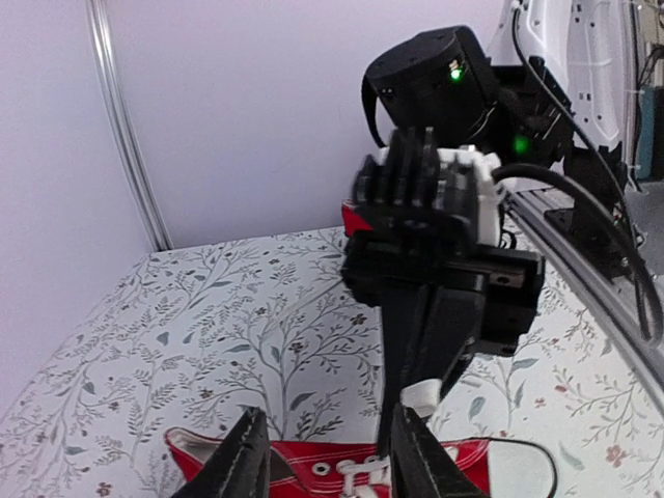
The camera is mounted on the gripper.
The forward distance from the fingertips along the tool axis to the red shoe located at x=305, y=469 is 4.1cm.
Seen from the wrist camera, the red shoe located at x=305, y=469 is offset from the fingertips by 1.4cm to the left.
On the wrist cam picture, the red shoe located at x=305, y=469 is away from where the fingers aim, vertically, by 10.6cm down.
